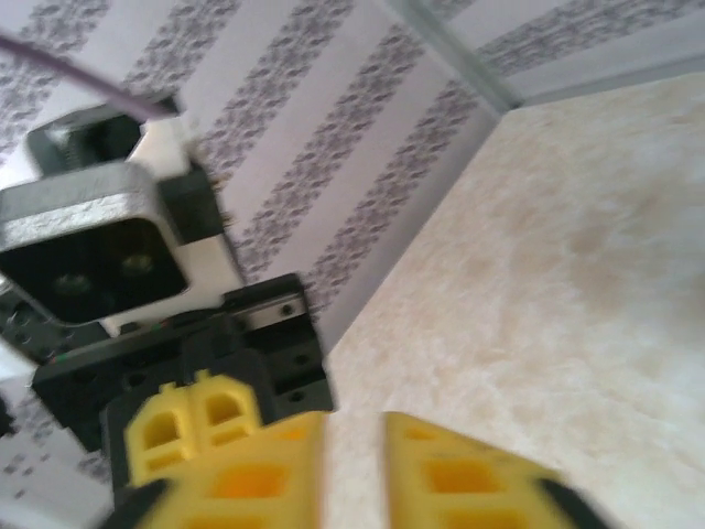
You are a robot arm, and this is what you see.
The distance between the lens and pixel (453, 201) is 71.1 cm.
Pixel (654, 90) lies at roughly 45.8 cm from the camera.
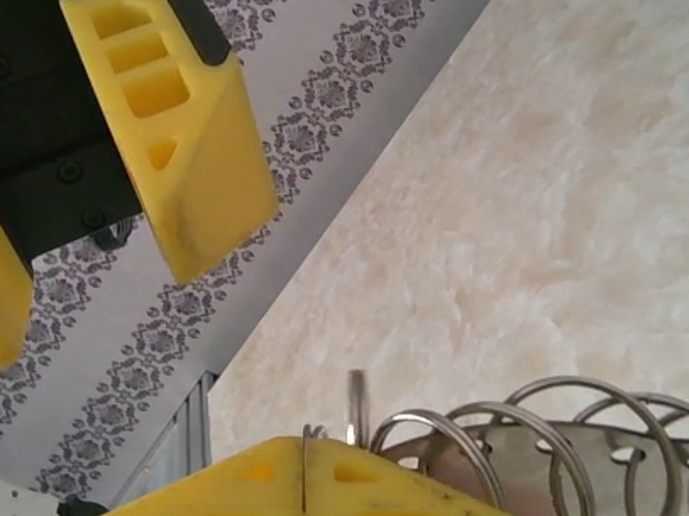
The distance between the lens and pixel (175, 442) is 78.6 cm.
Pixel (381, 489) lies at roughly 7.7 cm from the camera.
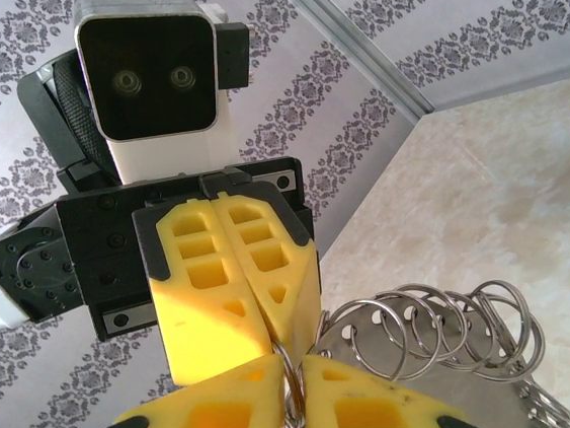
The distance between the lens and pixel (217, 159) is 17.2 cm.
Pixel (235, 270) lies at roughly 11.4 cm from the camera.
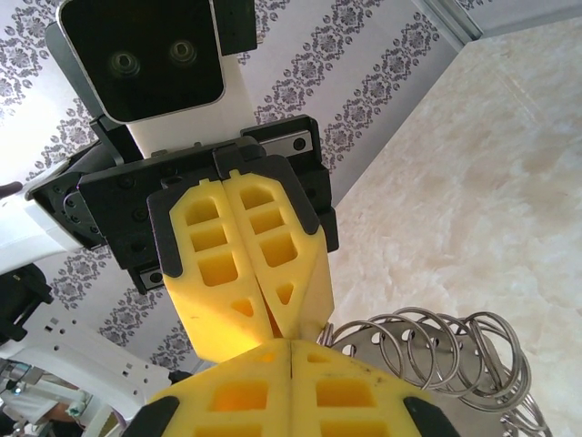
The distance between the lens and pixel (463, 70) is 61.6 cm.
Pixel (460, 125) lies at roughly 53.0 cm from the camera.
